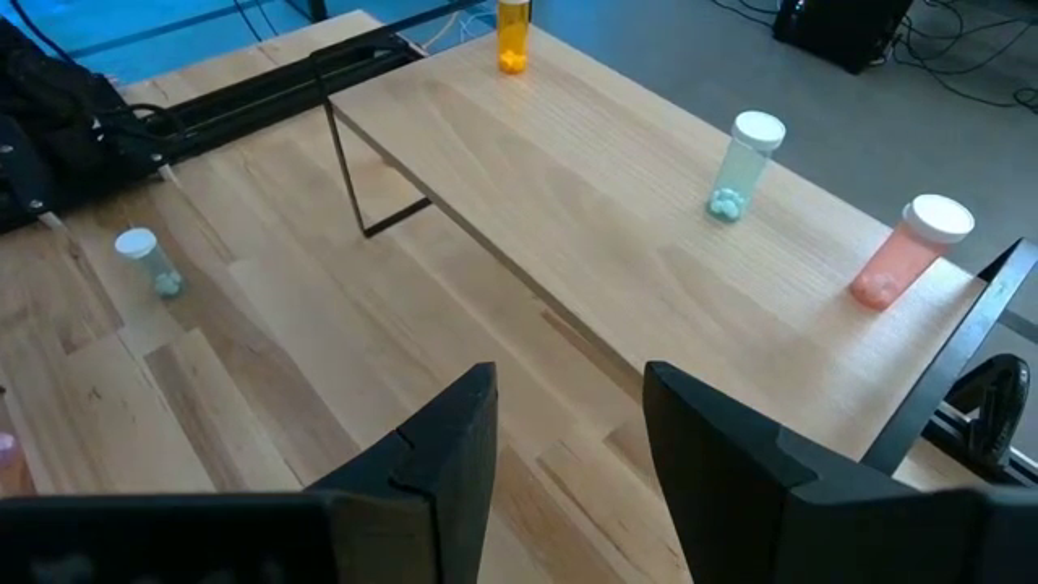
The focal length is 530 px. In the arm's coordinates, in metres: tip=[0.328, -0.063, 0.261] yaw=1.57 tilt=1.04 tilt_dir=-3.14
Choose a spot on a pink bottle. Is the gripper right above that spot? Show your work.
Pink bottle: pixel (935, 226)
Going straight down, the gripper lands: below the image
Gap right in the image ≈ 0.176 m
Gap up in the image ≈ 0.121 m
Image right, in the arm's axes = (cos(yaw), sin(yaw)) = (cos(1.57), sin(1.57)) = (0.001, 1.000)
Image up, in the arm's axes = (-sin(yaw), cos(yaw)) = (-1.000, 0.001)
Move = gap right · image right + gap up · image up = 0.176 · (0.001, 1.000) + 0.121 · (-1.000, 0.001) = (-0.121, 0.176) m
Target = tip + move = (0.328, -0.063) + (-0.121, 0.176) = (0.207, 0.113) m
Length of the move = √((-0.121)² + 0.176²) = 0.214 m
Lined up (within 0.02 m)? 0.214 ≥ 0.02, so no
